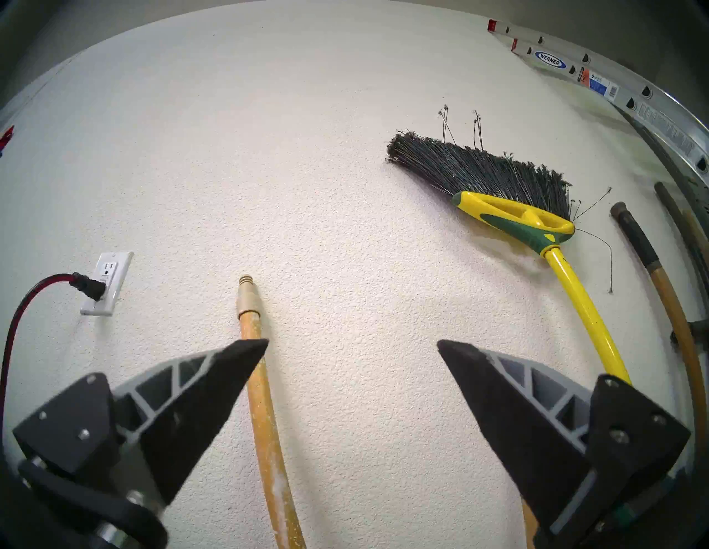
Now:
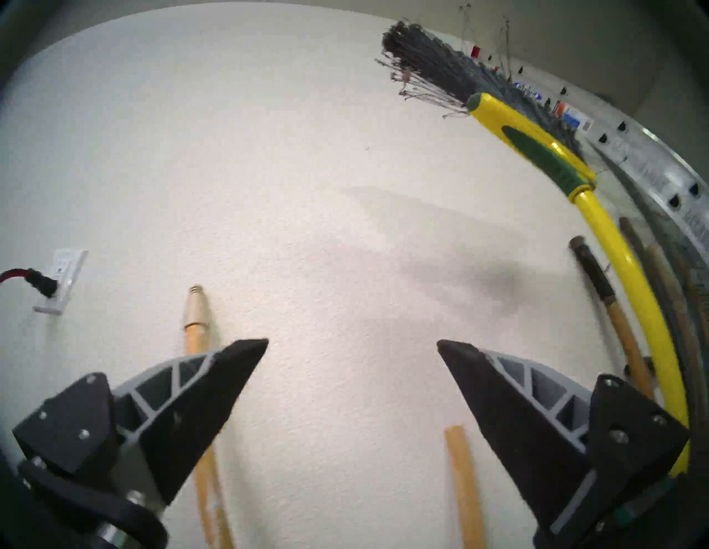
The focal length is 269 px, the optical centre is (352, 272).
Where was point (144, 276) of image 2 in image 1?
[192, 271]
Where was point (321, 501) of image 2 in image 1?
[381, 480]
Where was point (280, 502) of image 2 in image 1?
[341, 483]
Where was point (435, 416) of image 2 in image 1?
hidden
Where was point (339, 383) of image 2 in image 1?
[390, 363]
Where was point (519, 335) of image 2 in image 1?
[568, 307]
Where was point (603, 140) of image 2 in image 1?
[630, 105]
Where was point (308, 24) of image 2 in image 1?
[320, 15]
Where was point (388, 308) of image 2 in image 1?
[433, 287]
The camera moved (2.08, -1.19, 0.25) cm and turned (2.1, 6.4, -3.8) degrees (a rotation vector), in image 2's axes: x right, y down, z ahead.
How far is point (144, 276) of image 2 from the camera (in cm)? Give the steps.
Match in image 1: (192, 271)
Lens distortion: too large to triangulate
Estimated depth: about 36.9 cm
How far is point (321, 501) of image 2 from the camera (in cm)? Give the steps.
Match in image 1: (381, 480)
Lens distortion: too large to triangulate
Estimated depth: about 27.3 cm
